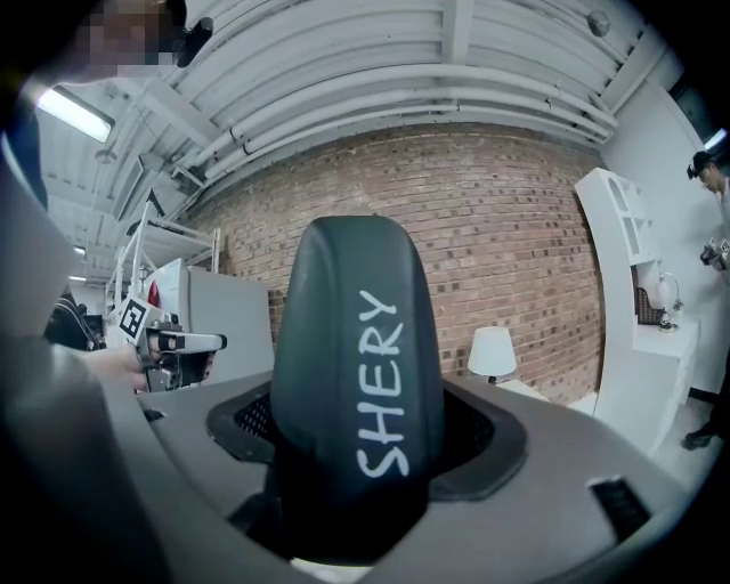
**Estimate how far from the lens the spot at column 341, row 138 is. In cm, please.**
107.9

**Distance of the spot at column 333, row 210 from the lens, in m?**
1.027

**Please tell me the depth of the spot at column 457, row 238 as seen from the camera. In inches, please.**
34.7

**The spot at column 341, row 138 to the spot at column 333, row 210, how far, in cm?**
67.4

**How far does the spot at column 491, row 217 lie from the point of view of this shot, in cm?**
85.1

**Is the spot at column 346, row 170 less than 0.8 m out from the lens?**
no

